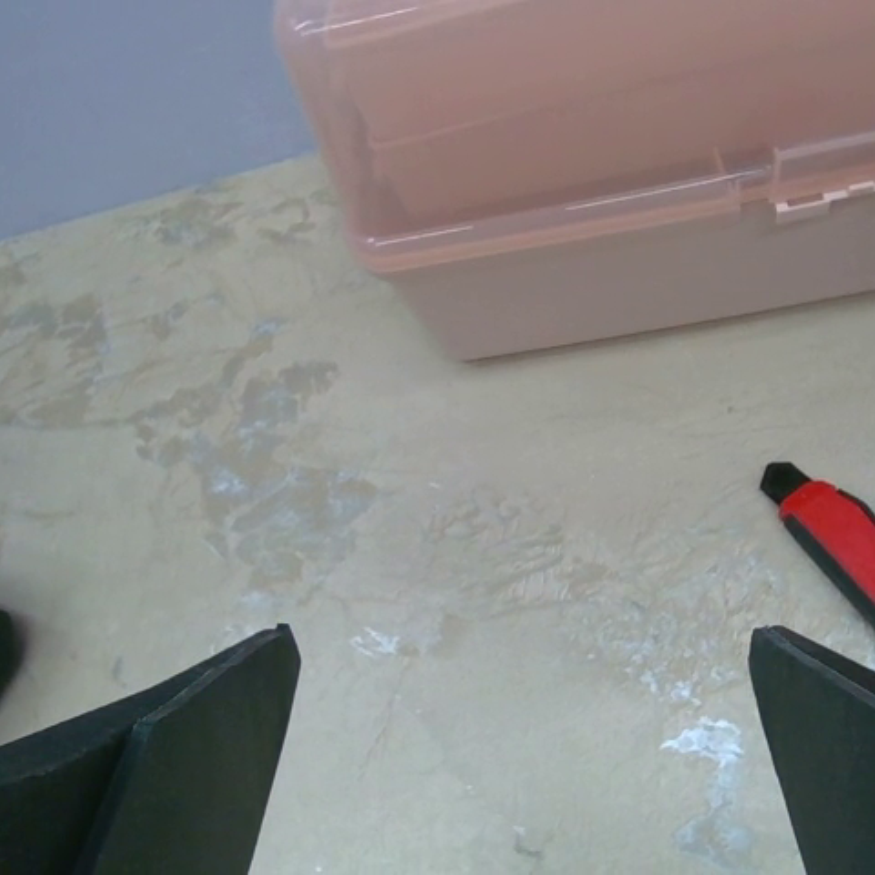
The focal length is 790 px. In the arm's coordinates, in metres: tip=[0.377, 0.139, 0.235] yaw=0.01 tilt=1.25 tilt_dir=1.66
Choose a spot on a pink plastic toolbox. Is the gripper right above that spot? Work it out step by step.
Pink plastic toolbox: pixel (626, 164)
Where the gripper would land: (637, 776)
Offset right in the picture: about 0.023 m
Offset up in the picture: about 0.218 m
Picture right, in the arm's axes = (cos(yaw), sin(yaw)) = (cos(0.01), sin(0.01)) = (1.000, 0.010)
Picture up, in the arm's axes = (-sin(yaw), cos(yaw)) = (-0.010, 1.000)
Move = offset right * picture right + offset up * picture up = 0.023 * (1.000, 0.010) + 0.218 * (-0.010, 1.000) = (0.021, 0.218) m
Target = tip + move = (0.377, 0.139) + (0.021, 0.218) = (0.398, 0.357) m
Length of the move = sqrt(0.021^2 + 0.218^2) = 0.219 m
Lined up (within 0.02 m)? 0.219 >= 0.02, so no
